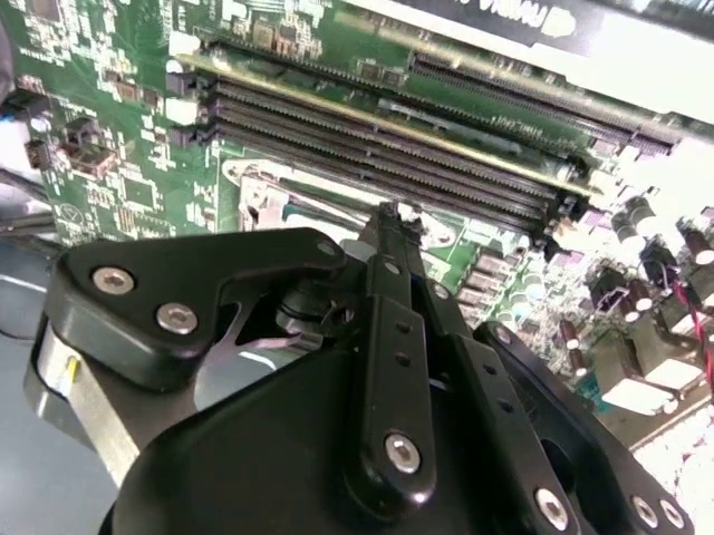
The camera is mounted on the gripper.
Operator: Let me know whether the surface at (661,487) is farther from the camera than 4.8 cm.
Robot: Yes
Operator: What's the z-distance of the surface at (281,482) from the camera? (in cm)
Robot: 5.8 cm
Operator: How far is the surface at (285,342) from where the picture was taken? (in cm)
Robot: 10.6 cm
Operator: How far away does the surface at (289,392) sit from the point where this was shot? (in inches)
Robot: 2.9 in
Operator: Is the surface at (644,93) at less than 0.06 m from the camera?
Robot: No
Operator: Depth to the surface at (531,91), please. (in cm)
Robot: 13.5 cm
